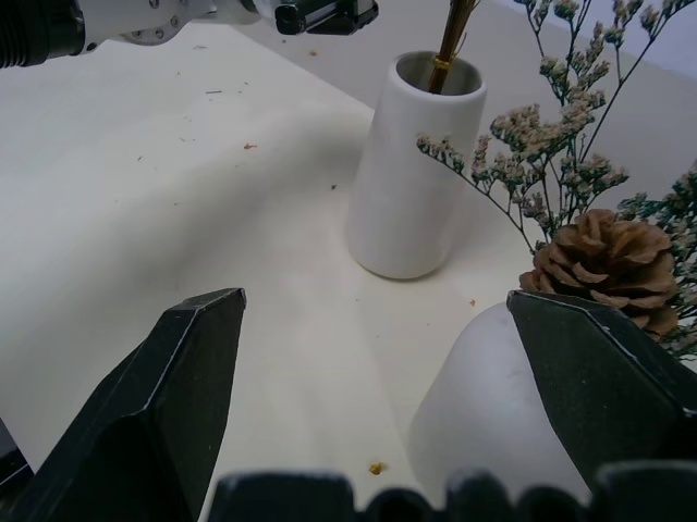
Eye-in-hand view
(1) Measure how far the spot at (x=143, y=247) and the squat vase at (x=490, y=404) are from each other. (Unit: inches) Roughly is fine. Tell me briefly.
Solution: Roughly 10 inches.
(2) Could you estimate how far the squat vase at (x=490, y=404) is from the camera? (Unit: inches) Roughly is fine. Tell me briefly.
Solution: Roughly 6 inches from the viewpoint.
(3) Guess how far the spot at (x=508, y=423) is from the lens. (Unit: inches) Roughly is fine. Tell me briefly.
Solution: Estimated at 6 inches.
(4) Depth estimate for the spot at (x=518, y=311), please. (Unit: inches) Roughly is fine. Tell me briefly.
Solution: About 4 inches from the camera.
(5) i need the depth for the spot at (x=451, y=393)
(Unit: inches) Roughly is fine. Tell me briefly.
Solution: Maybe 7 inches.
(6) What depth would a depth sensor at the camera report for the spot at (x=143, y=247)? (Unit: inches) Roughly is fine. Tell me briefly.
Solution: It's 13 inches away.
(7) What's the depth of the spot at (x=603, y=349) in this frame? (Unit: inches) Roughly is fine. Tell me briefly.
Solution: It's 3 inches away.
(8) How far would I have to move to get from the spot at (x=518, y=311) to the spot at (x=451, y=393) in a straight line? (Unit: inches) Roughly is fine. Tell me briefly.
Solution: It comes to 3 inches.
